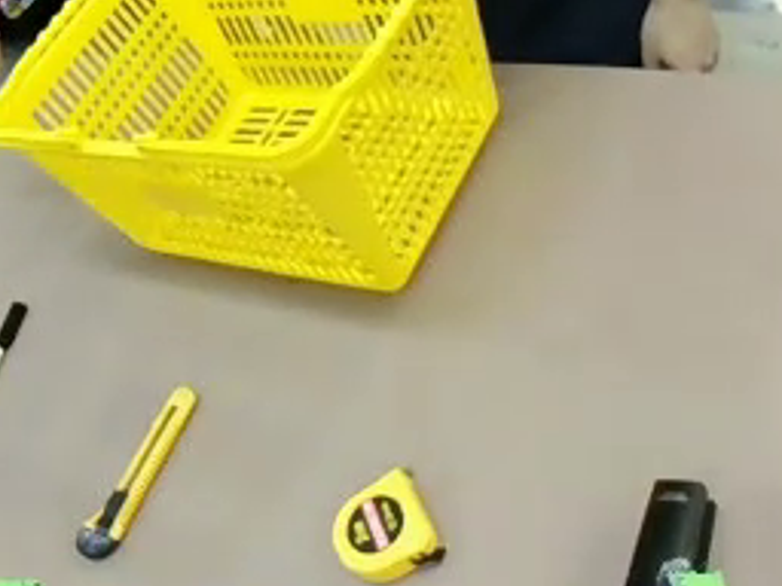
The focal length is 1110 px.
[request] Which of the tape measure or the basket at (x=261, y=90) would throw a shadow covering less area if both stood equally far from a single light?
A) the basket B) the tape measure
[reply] B
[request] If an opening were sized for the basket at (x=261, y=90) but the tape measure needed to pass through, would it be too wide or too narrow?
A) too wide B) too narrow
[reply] A
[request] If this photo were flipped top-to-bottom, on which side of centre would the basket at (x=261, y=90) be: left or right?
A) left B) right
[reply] A
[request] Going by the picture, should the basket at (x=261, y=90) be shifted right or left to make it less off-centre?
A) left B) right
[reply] B
